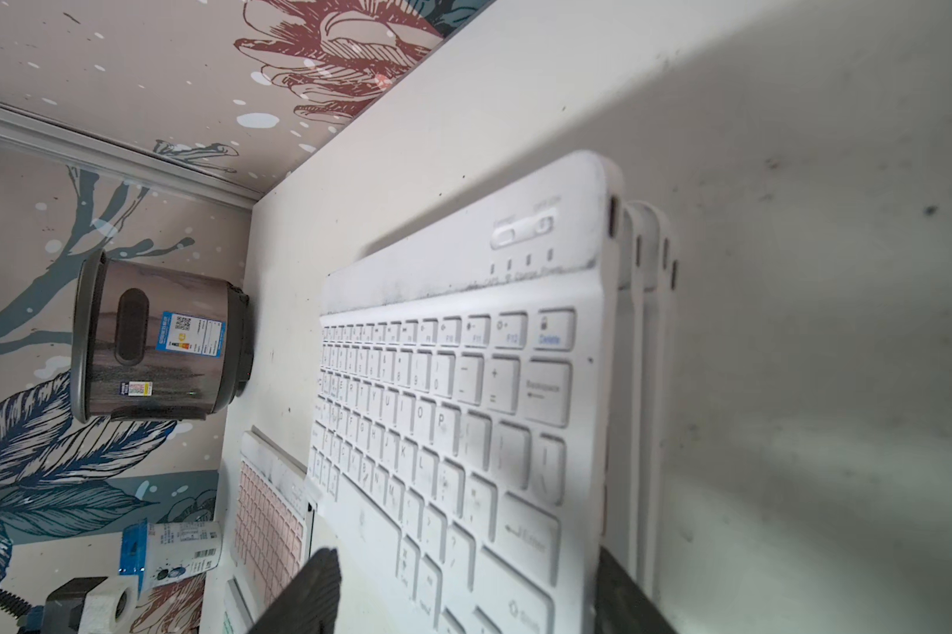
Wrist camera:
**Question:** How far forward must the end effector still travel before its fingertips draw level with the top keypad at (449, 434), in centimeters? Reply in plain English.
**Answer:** The forward distance from the fingertips along the gripper's axis to the top keypad at (449, 434) is 4.3 cm.

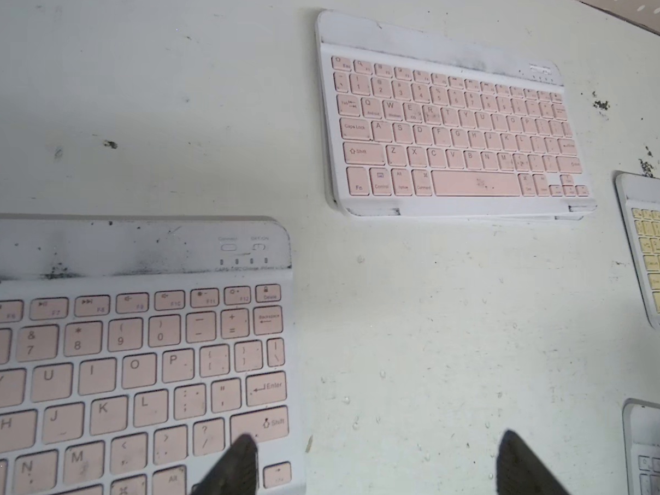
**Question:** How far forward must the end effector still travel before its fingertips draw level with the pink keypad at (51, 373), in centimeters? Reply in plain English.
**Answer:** The forward distance from the fingertips along the gripper's axis to the pink keypad at (51, 373) is 5.8 cm.

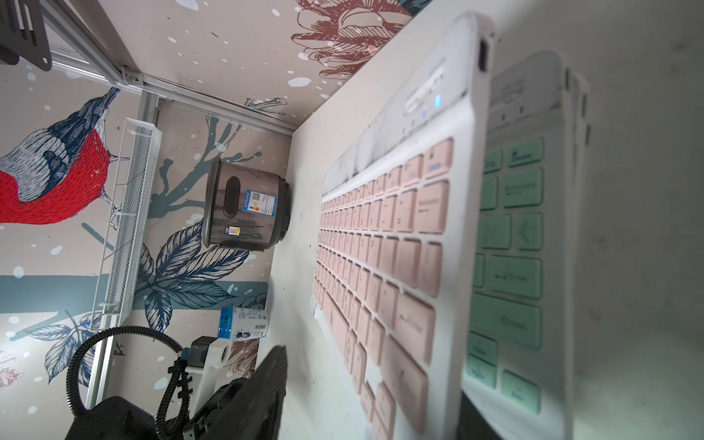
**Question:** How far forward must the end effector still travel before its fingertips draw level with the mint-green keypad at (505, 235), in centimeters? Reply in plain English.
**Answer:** The forward distance from the fingertips along the gripper's axis to the mint-green keypad at (505, 235) is 3.1 cm.

